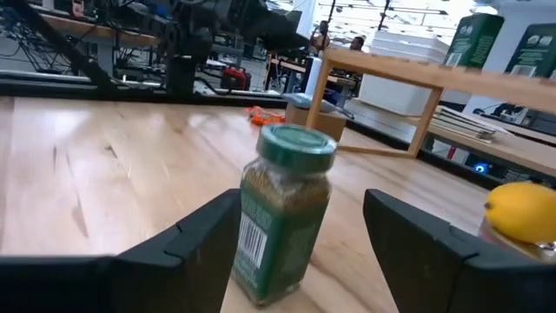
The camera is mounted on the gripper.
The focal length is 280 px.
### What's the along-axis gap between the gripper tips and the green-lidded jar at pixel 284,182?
About 37 mm.

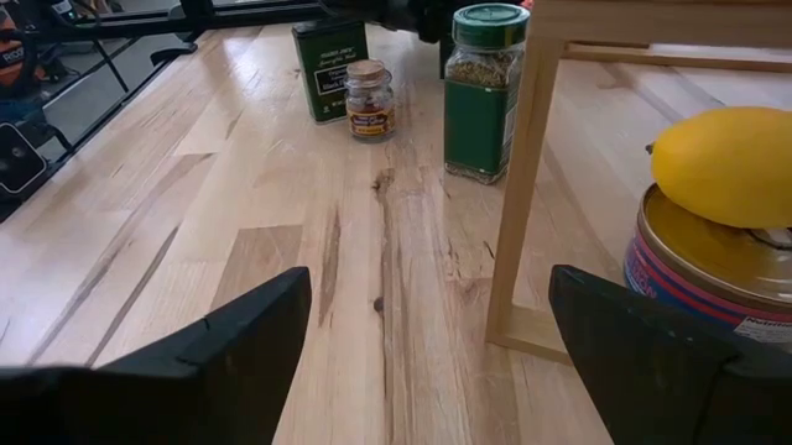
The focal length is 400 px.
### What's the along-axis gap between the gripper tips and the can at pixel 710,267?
About 52 mm.

